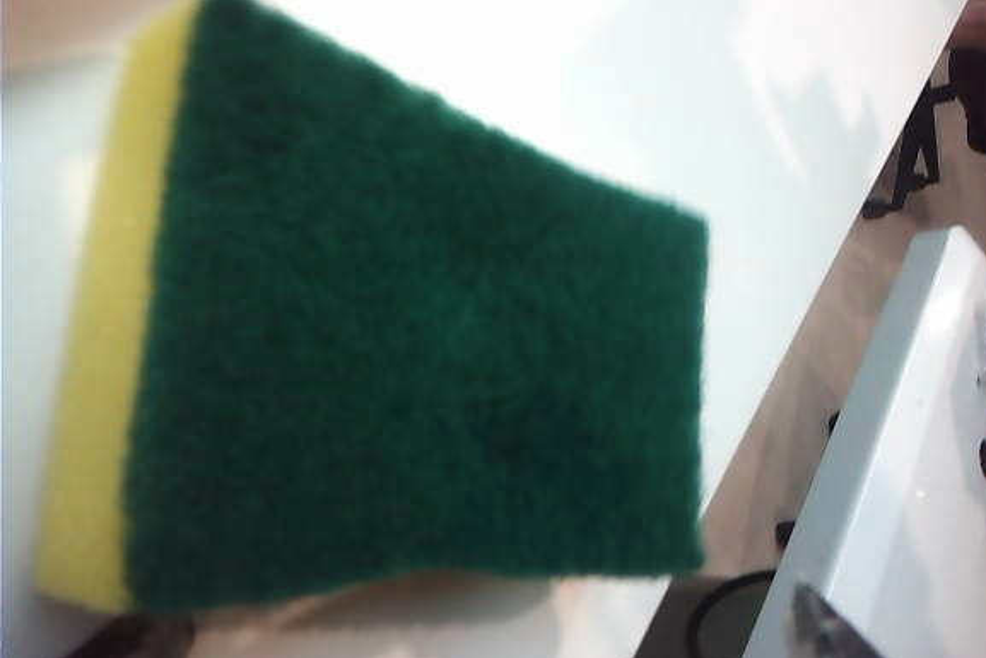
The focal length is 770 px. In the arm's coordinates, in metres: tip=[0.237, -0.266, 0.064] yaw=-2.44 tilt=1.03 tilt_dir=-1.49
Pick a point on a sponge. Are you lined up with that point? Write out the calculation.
Sponge: at (378, 342)
Going straight down, the gripper lands at: (329, 585)
Offset right in the image: about -0.013 m (as if seen from straight overhead; perspective puts the point's pixel right of the landing spot)
Offset up in the image: about 0.032 m
Image right, in the arm's axes = (cos(yaw), sin(yaw)) = (cos(-2.44), sin(-2.44)) = (-0.764, -0.645)
Image up, in the arm's axes = (-sin(yaw), cos(yaw)) = (0.645, -0.764)
Move = offset right * image right + offset up * image up = -0.013 * (-0.764, -0.645) + 0.032 * (0.645, -0.764) = (0.031, -0.016) m
New position = tip + move = (0.237, -0.266) + (0.031, -0.016) = (0.268, -0.282) m
Length of the move = sqrt(0.031^2 + (-0.016)^2) = 0.035 m
Lined up (within 0.02 m)? 0.035 >= 0.02, so no
